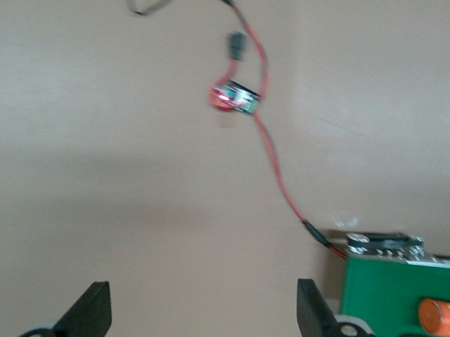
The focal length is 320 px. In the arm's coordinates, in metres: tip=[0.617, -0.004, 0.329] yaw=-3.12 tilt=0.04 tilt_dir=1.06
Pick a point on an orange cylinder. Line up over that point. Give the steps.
Orange cylinder: at (443, 318)
Where the gripper would land: (223, 181)
Offset right in the image ≈ 0.288 m
Offset up in the image ≈ -0.168 m
Image right, in the arm's axes = (cos(yaw), sin(yaw)) = (cos(-3.12), sin(-3.12)) = (-1.000, -0.022)
Image up, in the arm's axes = (-sin(yaw), cos(yaw)) = (0.022, -1.000)
Move = offset right × image right + offset up × image up = 0.288 × (-1.000, -0.022) + (-0.168) × (0.022, -1.000) = (-0.292, 0.162) m
New position = tip + move = (0.617, -0.004) + (-0.292, 0.162) = (0.325, 0.158) m
Distance to move = √((-0.292)² + 0.162²) = 0.334 m
Lined up to begin with (within 0.02 m)? 0.334 ≥ 0.02, so no
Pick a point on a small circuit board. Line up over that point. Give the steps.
Small circuit board: at (238, 95)
Where the gripper would land: (223, 181)
Offset right in the image ≈ 0.024 m
Offset up in the image ≈ 0.132 m
Image right, in the arm's axes = (cos(yaw), sin(yaw)) = (cos(-3.12), sin(-3.12)) = (-1.000, -0.022)
Image up, in the arm's axes = (-sin(yaw), cos(yaw)) = (0.022, -1.000)
Move = offset right × image right + offset up × image up = 0.024 × (-1.000, -0.022) + 0.132 × (0.022, -1.000) = (-0.021, -0.133) m
New position = tip + move = (0.617, -0.004) + (-0.021, -0.133) = (0.596, -0.137) m
Distance to move = √((-0.021)² + (-0.133)²) = 0.135 m
Lined up to begin with (within 0.02 m)? 0.135 ≥ 0.02, so no
